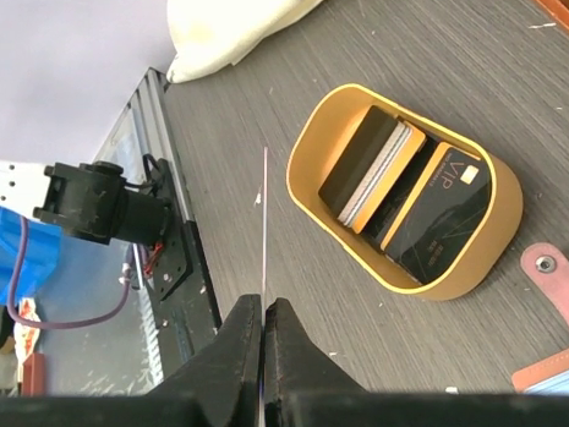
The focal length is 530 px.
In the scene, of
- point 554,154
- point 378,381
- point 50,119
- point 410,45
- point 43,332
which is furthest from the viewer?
point 43,332

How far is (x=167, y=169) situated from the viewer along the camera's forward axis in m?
0.700

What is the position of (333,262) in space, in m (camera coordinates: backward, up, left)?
(-0.434, -0.041, -0.040)

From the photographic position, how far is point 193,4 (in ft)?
2.153

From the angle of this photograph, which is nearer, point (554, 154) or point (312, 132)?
point (554, 154)

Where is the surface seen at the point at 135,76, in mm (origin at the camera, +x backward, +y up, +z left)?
(-852, 218, 239)

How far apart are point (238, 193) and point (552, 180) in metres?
0.328

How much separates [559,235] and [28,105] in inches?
31.28

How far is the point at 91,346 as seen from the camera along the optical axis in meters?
0.752

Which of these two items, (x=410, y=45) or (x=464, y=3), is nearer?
(x=464, y=3)

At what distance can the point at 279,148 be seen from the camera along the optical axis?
0.533 m

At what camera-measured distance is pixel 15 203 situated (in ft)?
1.804

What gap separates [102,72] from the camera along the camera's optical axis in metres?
0.830

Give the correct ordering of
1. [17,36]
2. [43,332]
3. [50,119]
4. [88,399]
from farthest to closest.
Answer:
[43,332], [50,119], [17,36], [88,399]

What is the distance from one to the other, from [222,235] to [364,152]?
21.7 centimetres

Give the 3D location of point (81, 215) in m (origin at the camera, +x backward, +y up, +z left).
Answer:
(-0.565, -0.003, 0.219)

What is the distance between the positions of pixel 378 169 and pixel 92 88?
61.0cm

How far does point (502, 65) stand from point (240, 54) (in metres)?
0.336

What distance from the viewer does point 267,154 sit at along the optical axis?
0.546 meters

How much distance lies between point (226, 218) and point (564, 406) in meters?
0.546

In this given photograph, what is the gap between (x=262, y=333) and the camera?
11.2 centimetres

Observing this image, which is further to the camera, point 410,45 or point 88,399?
point 410,45

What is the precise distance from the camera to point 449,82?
39.4 cm
